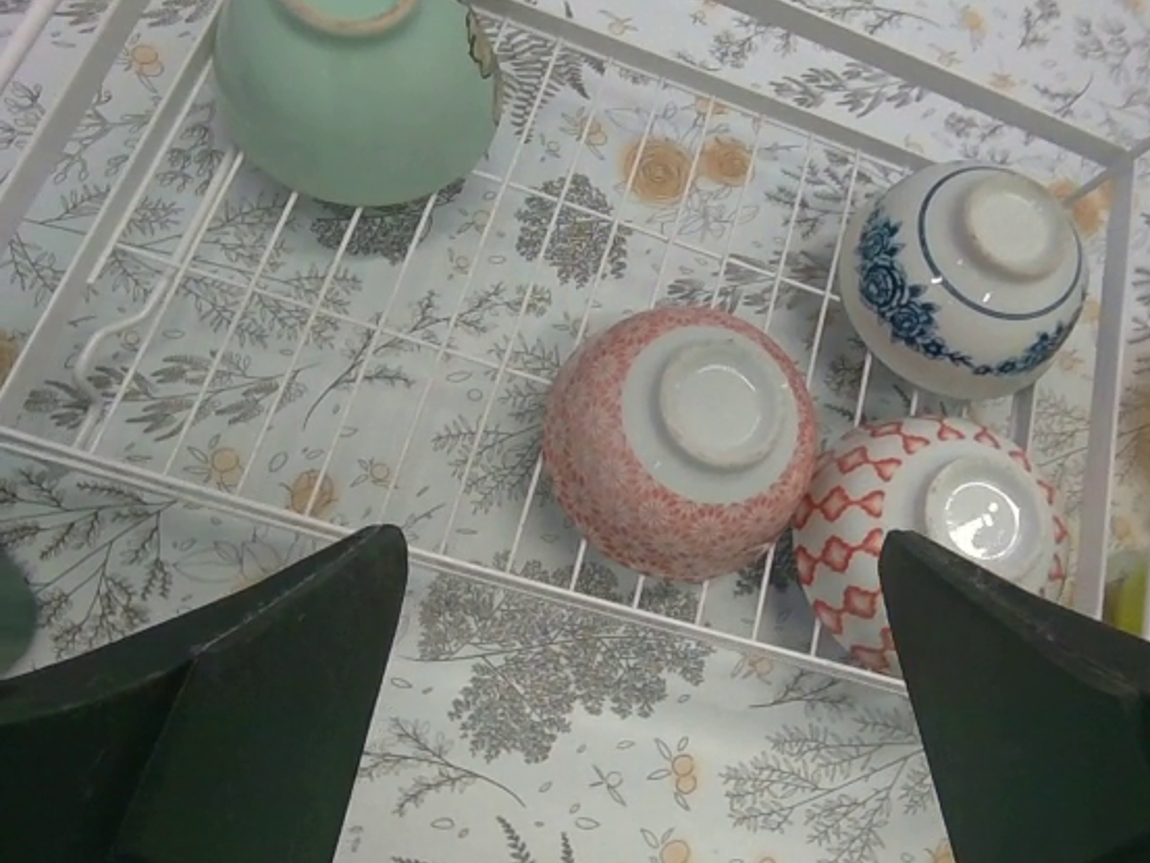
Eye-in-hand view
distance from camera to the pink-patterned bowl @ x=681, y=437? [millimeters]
Approximately 288 millimeters.
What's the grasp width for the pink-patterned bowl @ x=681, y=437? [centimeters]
Approximately 10.6 centimeters.
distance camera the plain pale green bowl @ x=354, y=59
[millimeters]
Approximately 299 millimeters.
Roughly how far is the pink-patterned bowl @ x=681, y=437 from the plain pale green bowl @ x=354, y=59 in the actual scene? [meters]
Approximately 0.185 meters.
